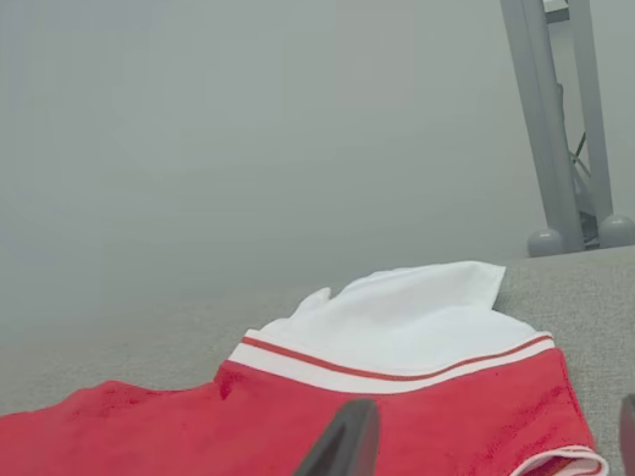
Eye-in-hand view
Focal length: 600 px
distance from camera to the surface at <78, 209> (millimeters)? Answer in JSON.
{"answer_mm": 831}

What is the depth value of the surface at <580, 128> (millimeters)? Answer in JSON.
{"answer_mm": 566}

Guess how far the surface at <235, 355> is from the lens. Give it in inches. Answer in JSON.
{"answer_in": 11.8}

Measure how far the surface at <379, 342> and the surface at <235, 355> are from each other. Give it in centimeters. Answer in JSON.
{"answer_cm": 6.8}

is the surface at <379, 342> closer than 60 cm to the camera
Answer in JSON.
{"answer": true}

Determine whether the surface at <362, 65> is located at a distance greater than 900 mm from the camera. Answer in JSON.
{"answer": false}

